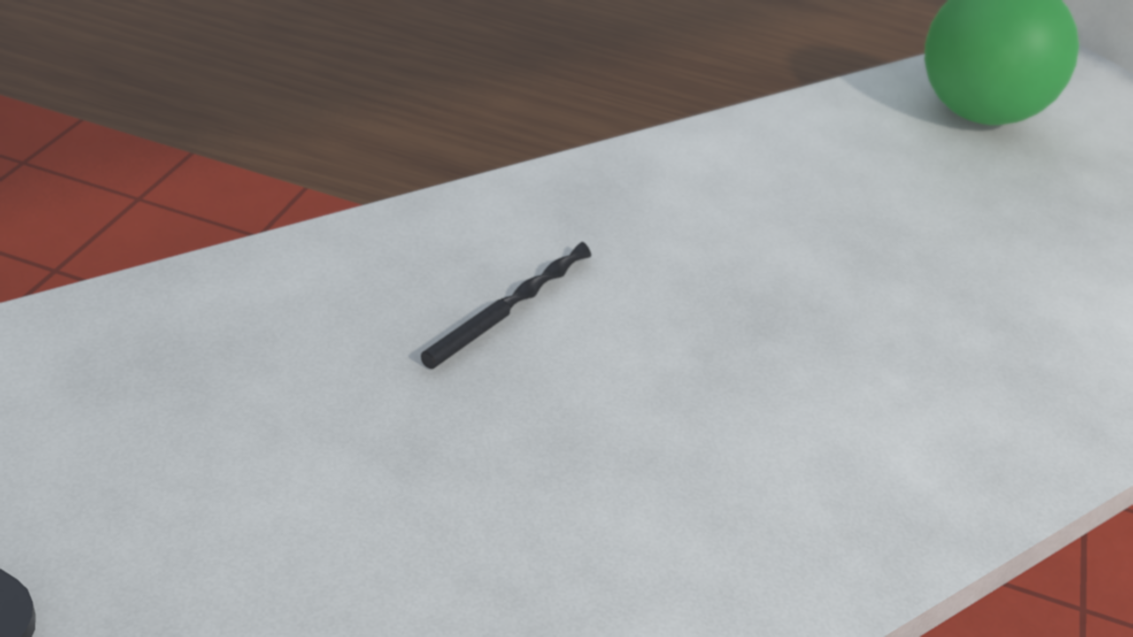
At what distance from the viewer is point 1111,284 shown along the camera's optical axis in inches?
12.72

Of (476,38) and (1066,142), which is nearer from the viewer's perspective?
(1066,142)

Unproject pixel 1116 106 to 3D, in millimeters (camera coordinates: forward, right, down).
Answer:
(402, 174, -67)

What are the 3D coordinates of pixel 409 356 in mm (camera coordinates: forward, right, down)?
(269, -33, 8)

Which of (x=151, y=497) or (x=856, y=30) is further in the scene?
(x=856, y=30)

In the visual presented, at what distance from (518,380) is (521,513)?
0.122 ft

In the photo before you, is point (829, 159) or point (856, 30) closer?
point (829, 159)

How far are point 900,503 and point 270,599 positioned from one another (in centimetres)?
12.3

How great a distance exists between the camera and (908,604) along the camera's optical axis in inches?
9.17

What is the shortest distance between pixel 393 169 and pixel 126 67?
8.9 cm

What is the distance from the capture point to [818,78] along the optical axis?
0.41 meters

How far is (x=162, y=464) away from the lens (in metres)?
0.24

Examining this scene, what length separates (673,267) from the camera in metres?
0.30

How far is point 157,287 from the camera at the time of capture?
27.6cm

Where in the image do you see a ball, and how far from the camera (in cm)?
[1000, 57], 35.3 cm

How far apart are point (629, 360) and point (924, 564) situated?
0.07m

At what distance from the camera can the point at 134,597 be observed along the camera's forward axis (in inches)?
8.39

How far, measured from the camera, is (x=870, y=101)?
384mm
